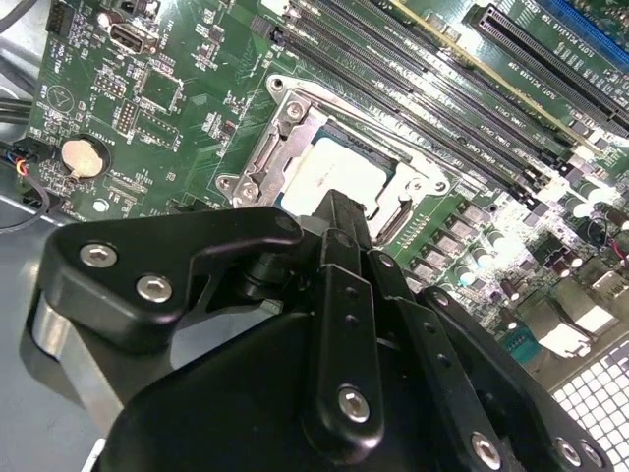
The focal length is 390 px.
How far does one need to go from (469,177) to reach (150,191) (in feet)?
0.540

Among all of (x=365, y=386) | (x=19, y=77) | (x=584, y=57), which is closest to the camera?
(x=365, y=386)

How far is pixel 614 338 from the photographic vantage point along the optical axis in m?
0.200

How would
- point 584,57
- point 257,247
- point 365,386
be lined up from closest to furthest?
point 365,386 < point 257,247 < point 584,57

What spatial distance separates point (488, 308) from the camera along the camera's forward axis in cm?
23.6

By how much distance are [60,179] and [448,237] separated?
0.678 ft

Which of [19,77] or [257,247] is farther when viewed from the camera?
[19,77]

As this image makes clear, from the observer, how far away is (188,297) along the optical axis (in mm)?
73

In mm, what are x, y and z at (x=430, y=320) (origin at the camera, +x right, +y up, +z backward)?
(29, -22, -97)

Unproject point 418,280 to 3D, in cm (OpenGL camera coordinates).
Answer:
(5.9, -2.6, -21.9)

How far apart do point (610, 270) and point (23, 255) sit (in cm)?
29.5

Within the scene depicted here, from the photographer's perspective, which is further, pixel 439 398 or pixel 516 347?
pixel 516 347

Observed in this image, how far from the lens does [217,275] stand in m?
0.096

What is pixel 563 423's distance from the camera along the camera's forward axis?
8.6 cm

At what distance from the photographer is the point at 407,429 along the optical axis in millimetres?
72

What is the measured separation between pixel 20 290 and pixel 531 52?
0.788 feet

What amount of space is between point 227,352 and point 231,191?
0.463ft

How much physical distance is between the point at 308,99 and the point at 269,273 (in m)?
0.100

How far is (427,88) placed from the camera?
174mm

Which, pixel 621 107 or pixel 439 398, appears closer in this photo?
pixel 439 398

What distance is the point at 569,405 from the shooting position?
0.207m

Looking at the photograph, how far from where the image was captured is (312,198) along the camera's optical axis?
195mm

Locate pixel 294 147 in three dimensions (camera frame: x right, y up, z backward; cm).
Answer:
(-0.9, 4.0, -18.3)
